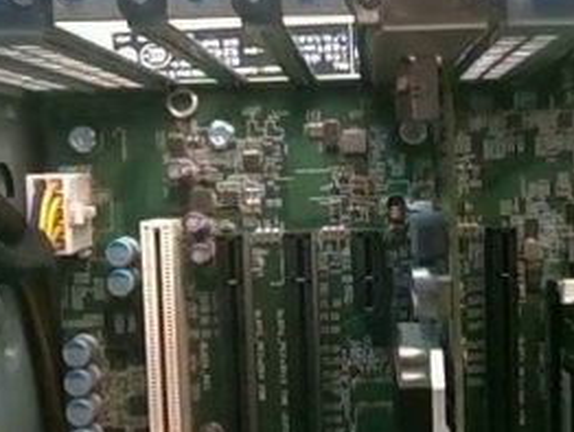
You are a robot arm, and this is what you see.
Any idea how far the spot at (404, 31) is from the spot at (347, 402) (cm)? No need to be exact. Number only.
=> 14
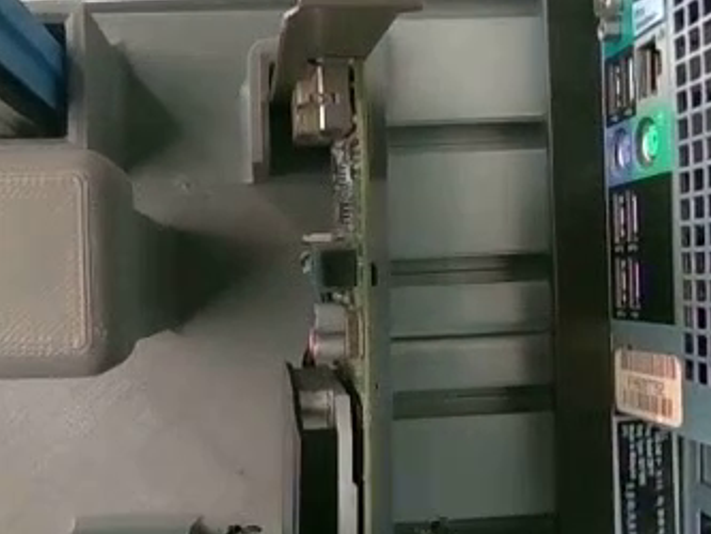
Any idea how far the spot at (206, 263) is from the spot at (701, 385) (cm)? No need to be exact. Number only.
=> 13
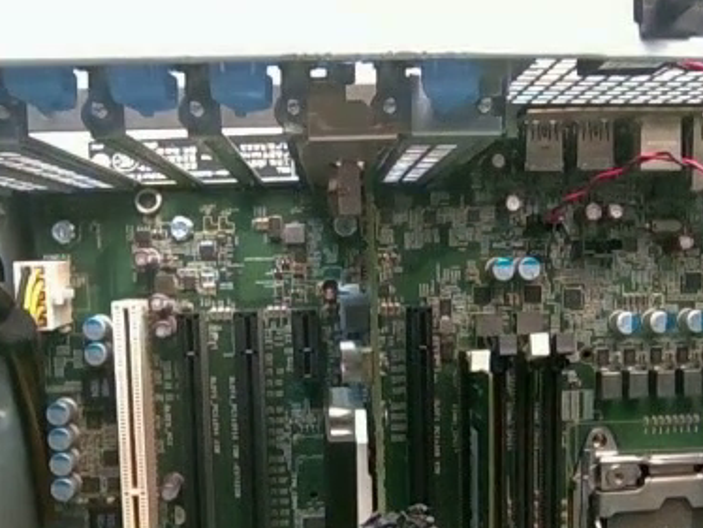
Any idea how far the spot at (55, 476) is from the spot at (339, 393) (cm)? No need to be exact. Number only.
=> 12
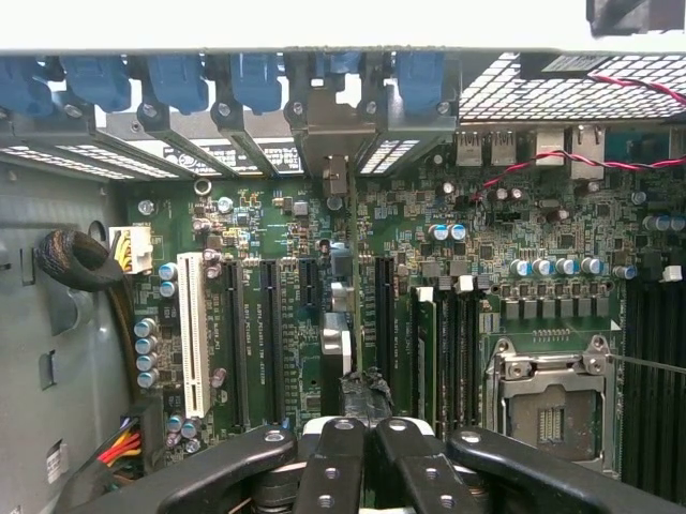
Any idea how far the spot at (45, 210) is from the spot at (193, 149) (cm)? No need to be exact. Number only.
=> 7
